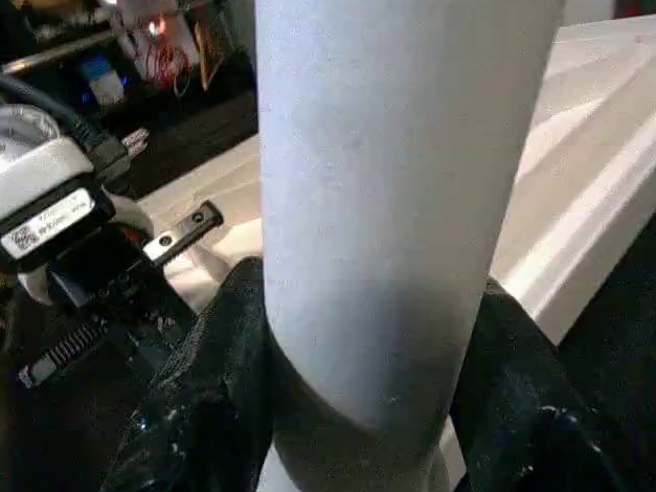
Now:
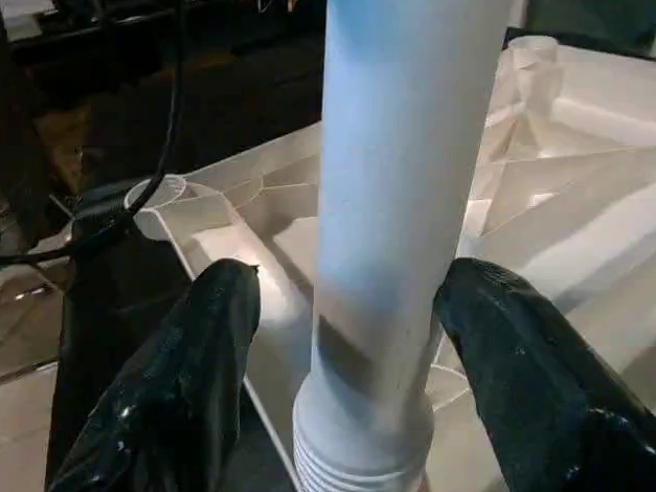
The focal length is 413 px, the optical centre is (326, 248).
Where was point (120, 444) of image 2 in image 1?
on the gripper
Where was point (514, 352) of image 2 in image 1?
on the gripper
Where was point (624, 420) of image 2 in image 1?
on the gripper
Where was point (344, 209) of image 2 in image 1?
moved
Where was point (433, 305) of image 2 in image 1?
on the gripper
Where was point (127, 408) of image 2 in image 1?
on the gripper
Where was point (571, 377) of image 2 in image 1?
on the gripper
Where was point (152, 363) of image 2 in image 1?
on the gripper
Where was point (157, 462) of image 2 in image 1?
on the gripper
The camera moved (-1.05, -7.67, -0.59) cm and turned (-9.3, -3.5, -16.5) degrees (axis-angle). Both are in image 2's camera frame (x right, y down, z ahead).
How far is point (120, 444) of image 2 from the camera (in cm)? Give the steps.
Match in image 1: it moves with the camera, so can't triangulate
Depth by eye ≈ 5.2 cm
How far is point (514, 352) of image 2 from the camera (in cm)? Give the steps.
Match in image 1: it moves with the camera, so can't triangulate
Depth by eye ≈ 7.3 cm
